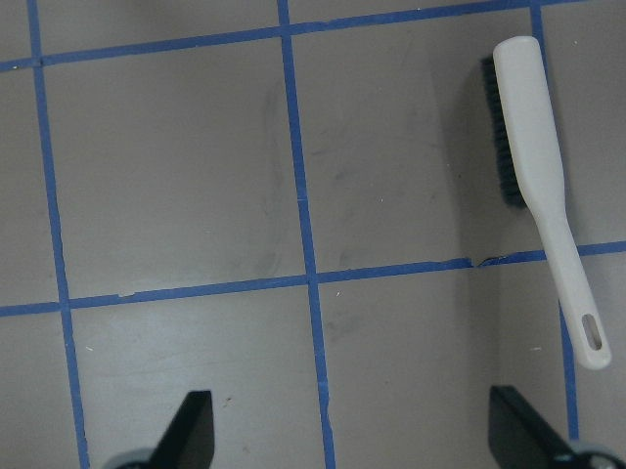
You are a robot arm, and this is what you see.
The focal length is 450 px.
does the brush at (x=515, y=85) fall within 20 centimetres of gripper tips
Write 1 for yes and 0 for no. 0
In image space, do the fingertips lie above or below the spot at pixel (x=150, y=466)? above
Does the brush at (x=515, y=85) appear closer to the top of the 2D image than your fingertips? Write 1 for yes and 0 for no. 1
